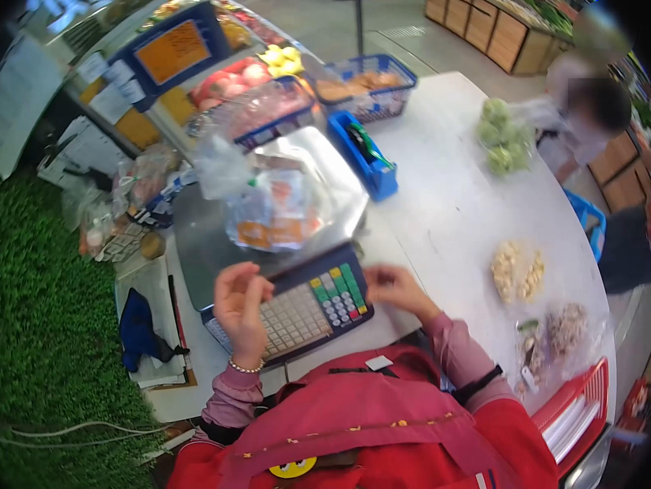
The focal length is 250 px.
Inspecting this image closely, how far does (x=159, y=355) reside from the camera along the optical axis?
47.6 cm

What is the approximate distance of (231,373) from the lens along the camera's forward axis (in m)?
0.304

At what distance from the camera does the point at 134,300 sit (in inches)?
20.76

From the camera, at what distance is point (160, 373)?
471 millimetres

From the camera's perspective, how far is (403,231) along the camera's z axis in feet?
1.786

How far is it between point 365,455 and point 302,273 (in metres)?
0.291

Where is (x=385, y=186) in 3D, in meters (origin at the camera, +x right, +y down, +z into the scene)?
(0.131, -0.127, 0.530)

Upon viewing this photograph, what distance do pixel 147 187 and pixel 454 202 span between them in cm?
73.7

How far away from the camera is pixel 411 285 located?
16.68 inches

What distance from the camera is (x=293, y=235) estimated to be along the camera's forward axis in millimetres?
361

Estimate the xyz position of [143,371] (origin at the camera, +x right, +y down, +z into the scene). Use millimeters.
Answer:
(-485, 335, 472)

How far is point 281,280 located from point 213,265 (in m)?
0.130

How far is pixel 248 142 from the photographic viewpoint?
1.719 feet

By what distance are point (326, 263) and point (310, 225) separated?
0.071 meters

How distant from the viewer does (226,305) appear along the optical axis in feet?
0.959

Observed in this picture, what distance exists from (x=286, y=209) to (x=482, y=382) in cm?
41.2

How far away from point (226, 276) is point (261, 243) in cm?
8.8

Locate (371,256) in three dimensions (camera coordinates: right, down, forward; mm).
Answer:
(97, 25, 529)
